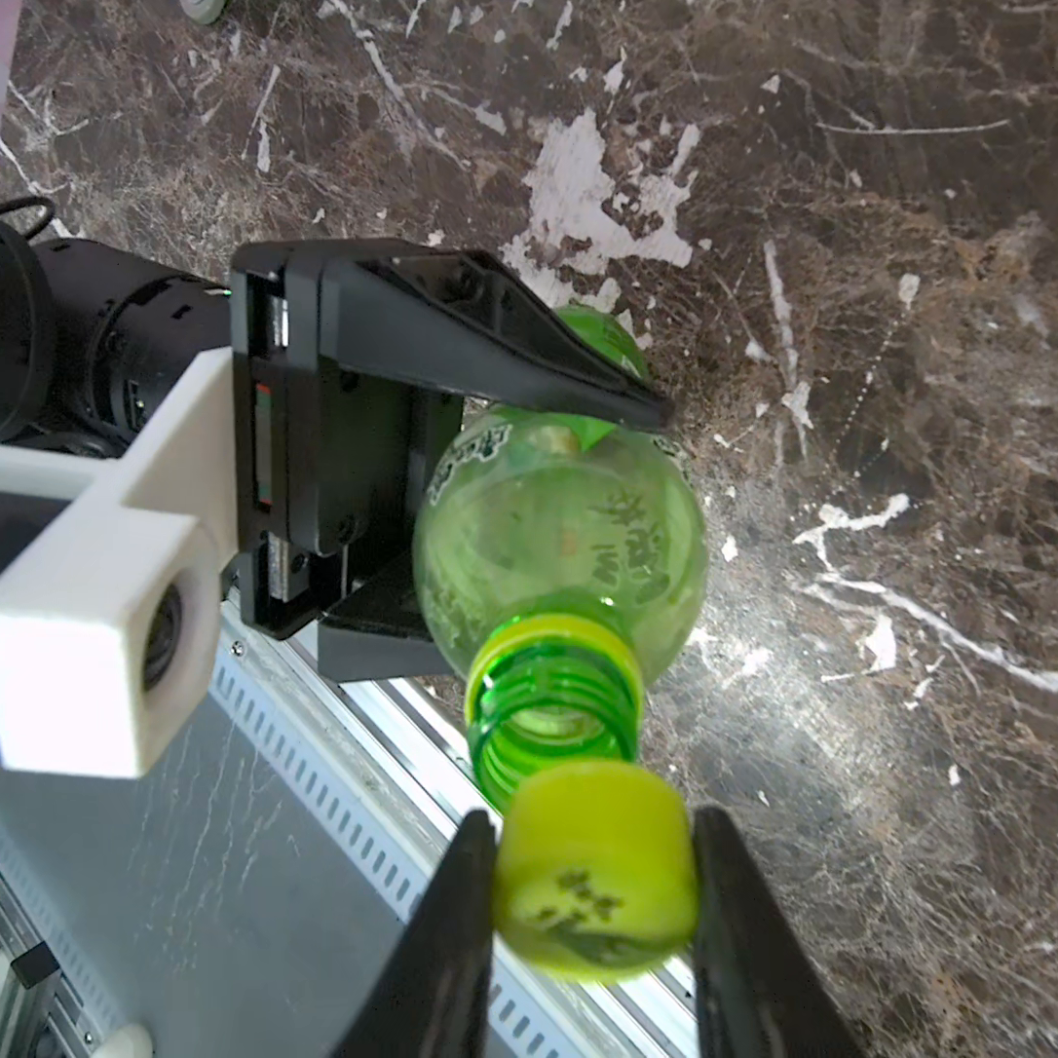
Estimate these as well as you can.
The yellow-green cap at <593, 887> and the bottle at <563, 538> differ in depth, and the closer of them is the yellow-green cap.
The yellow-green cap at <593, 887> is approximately 1.0 inches in width.
